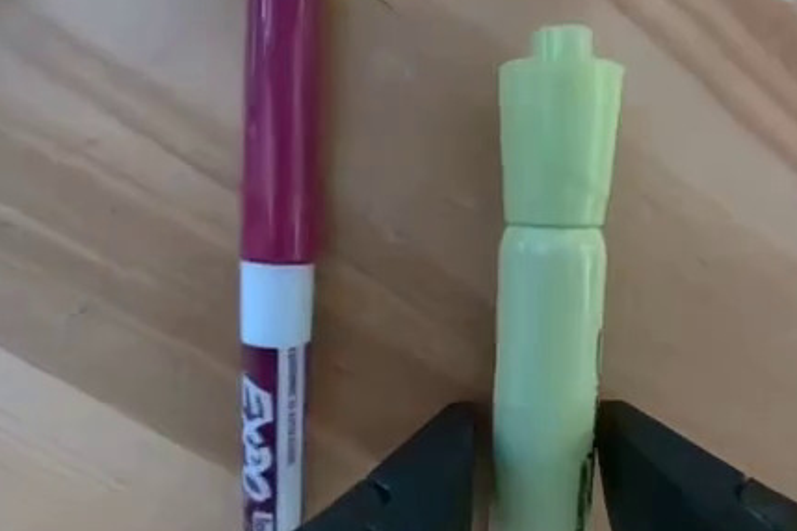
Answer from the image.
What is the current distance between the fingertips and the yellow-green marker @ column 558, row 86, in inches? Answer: 2.2 inches
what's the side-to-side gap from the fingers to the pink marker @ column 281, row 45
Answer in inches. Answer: Left by 1.6 inches
